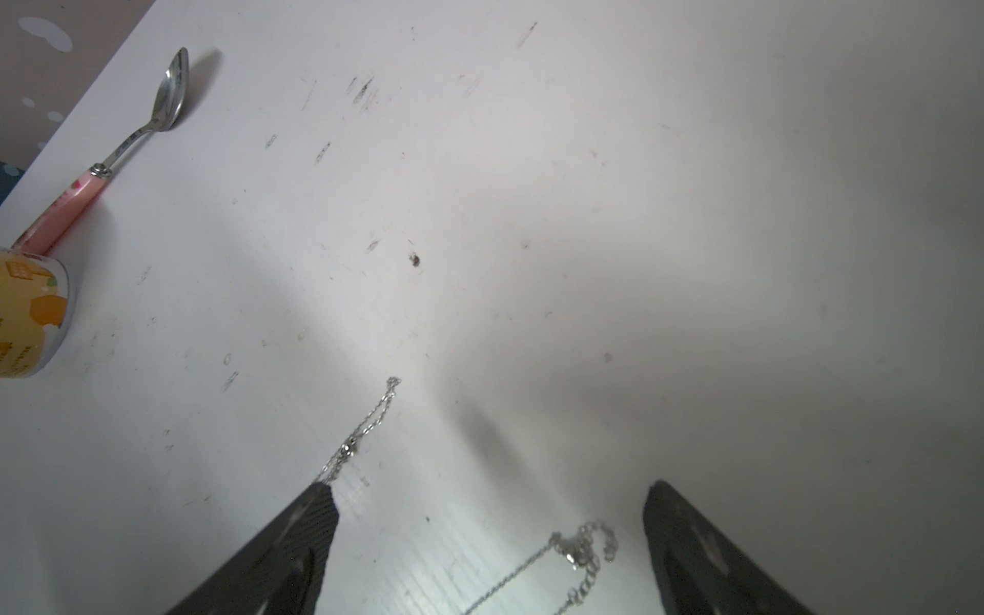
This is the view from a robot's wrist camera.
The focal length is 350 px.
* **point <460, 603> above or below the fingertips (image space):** Below.
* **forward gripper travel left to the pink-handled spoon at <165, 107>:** 7.3 inches.
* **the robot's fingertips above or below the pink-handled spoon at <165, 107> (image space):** Below.
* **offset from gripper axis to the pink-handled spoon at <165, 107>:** 8.3 inches to the left, then 3.7 inches up.
